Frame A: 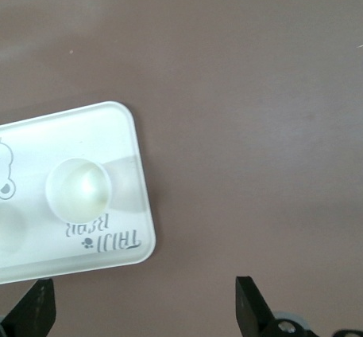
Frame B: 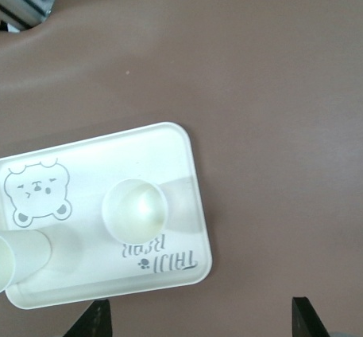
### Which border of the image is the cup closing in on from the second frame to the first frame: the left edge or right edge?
left edge

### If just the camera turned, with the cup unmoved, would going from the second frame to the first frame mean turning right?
yes

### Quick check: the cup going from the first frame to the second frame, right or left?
right

